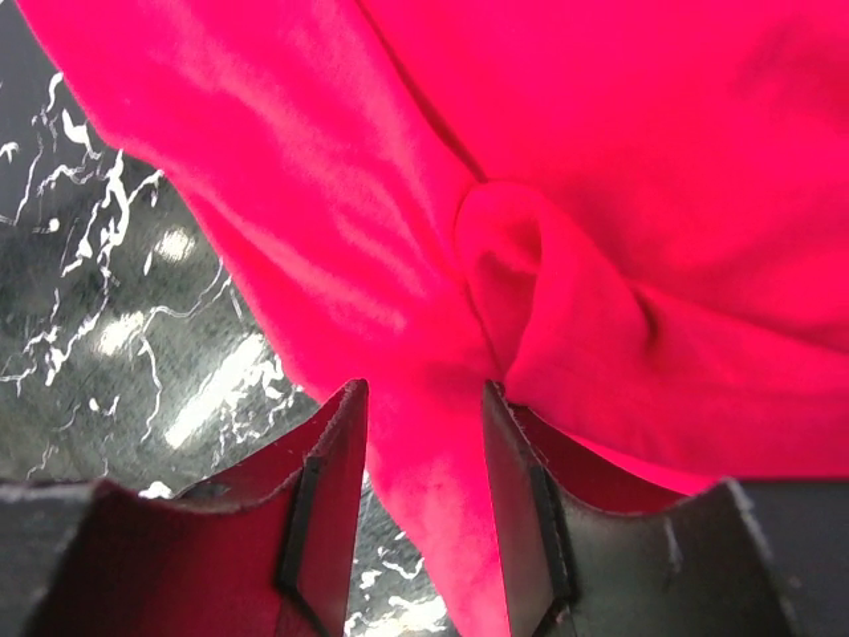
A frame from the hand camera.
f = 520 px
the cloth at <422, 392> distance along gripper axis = 0.009 m
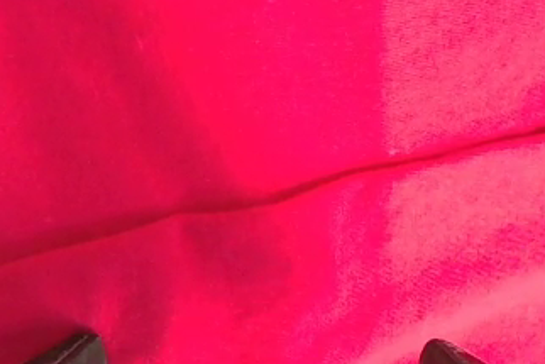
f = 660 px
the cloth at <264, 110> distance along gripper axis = 0.036 m
